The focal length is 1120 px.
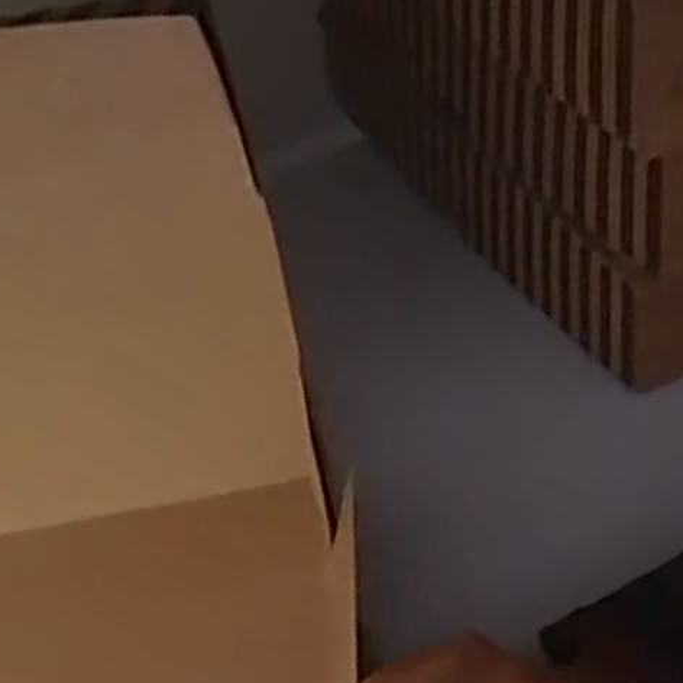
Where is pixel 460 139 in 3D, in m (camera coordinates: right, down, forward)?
(0.053, -0.089, 0.488)

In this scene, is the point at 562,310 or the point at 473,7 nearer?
the point at 473,7

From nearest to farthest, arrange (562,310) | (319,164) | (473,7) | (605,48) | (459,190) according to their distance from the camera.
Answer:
(605,48), (473,7), (562,310), (459,190), (319,164)

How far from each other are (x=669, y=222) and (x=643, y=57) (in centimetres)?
6.9

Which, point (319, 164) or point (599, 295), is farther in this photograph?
point (319, 164)

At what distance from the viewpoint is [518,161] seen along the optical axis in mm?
437

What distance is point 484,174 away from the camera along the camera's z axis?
1.592 ft

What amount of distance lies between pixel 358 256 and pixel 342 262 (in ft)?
0.034

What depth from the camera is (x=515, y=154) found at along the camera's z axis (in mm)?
438

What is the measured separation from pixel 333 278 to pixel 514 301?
3.11 inches

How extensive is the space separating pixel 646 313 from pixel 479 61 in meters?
0.119

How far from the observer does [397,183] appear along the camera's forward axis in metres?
0.560

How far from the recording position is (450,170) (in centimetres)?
51.1

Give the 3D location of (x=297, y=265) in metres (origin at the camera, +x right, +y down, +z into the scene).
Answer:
(-0.018, -0.033, 0.484)

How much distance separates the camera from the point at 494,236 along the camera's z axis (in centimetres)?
49.7

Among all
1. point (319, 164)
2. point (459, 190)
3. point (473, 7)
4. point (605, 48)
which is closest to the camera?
point (605, 48)

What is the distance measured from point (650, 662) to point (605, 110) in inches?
6.77

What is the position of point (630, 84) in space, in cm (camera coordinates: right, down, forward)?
(8.9, -7.9, 33.8)

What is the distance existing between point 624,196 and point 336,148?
237 mm

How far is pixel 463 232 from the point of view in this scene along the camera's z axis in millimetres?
527

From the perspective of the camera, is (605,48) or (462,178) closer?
(605,48)

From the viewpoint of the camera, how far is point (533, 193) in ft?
1.429

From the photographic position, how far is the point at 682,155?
35.5 cm
